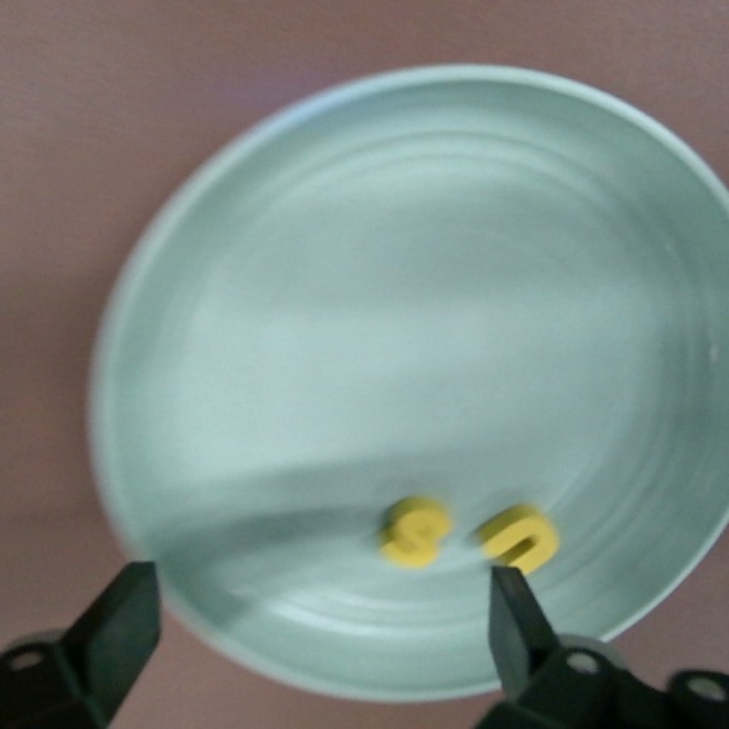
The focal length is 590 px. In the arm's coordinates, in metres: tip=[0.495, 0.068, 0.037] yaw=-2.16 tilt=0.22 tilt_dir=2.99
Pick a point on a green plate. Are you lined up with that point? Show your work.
Green plate: at (334, 274)
Spot straight below the gripper: (324, 509)
Error right in the image ≈ 0.005 m
Error up in the image ≈ 0.080 m
Image right, in the arm's axes = (cos(yaw), sin(yaw)) = (cos(-2.16), sin(-2.16)) = (-0.556, -0.831)
Image up, in the arm's axes = (-sin(yaw), cos(yaw)) = (0.831, -0.556)
Move = error right × image right + error up × image up = 0.005 × (-0.556, -0.831) + 0.080 × (0.831, -0.556) = (0.064, -0.049) m
Target = tip + move = (0.495, 0.068) + (0.064, -0.049) = (0.559, 0.019) m
Distance to move = √(0.064² + (-0.049)²) = 0.081 m
Lined up (within 0.02 m)? 0.081 ≥ 0.02, so no
